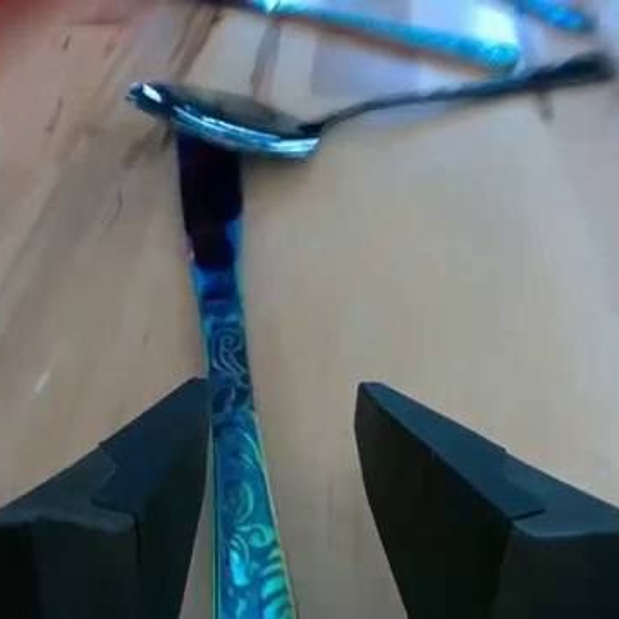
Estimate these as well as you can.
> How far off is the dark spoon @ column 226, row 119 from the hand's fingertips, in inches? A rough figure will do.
4 inches.
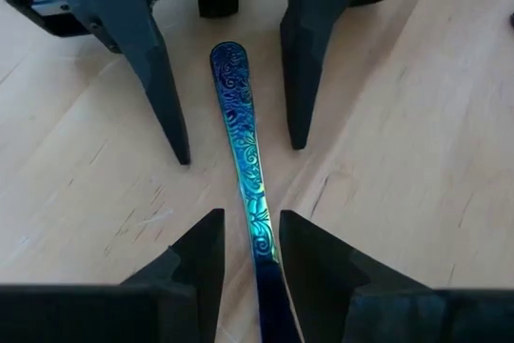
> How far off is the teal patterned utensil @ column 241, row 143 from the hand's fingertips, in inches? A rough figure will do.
2 inches.
